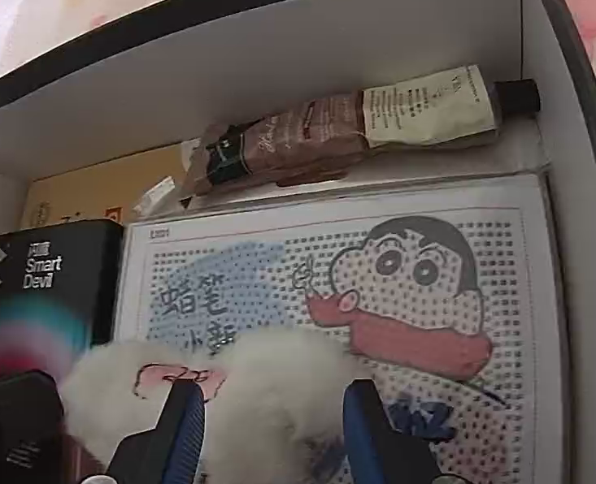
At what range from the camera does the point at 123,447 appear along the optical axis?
0.09 m

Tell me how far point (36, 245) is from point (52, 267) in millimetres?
16

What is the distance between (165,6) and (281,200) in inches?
2.93

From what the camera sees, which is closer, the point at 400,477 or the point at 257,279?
the point at 400,477

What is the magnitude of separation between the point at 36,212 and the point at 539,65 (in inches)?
8.95

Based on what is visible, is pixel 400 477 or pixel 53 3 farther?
pixel 53 3

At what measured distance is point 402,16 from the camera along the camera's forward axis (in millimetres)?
141

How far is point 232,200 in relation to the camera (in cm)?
17.6

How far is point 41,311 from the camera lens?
0.570 ft

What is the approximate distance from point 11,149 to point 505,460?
0.784 feet

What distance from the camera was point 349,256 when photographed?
153 millimetres

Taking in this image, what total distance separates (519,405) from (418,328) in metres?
0.04

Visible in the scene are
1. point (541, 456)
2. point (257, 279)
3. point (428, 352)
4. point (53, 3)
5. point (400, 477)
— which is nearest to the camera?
point (400, 477)

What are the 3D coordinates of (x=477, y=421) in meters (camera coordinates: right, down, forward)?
(0.049, 0.047, 0.122)

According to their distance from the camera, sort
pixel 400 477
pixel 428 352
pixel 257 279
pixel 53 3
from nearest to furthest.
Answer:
pixel 400 477, pixel 428 352, pixel 257 279, pixel 53 3

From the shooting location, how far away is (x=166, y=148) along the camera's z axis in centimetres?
21.8

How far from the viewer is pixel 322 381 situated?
13.6cm

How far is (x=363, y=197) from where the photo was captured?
15.9 cm

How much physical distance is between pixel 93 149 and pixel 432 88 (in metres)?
0.15

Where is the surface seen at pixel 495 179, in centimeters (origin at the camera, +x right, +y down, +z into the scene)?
(6.0, -2.0, 14.4)

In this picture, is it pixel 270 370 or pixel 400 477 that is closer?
pixel 400 477

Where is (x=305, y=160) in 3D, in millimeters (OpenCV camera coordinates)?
(3, -28, 168)

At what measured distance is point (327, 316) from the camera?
149 mm
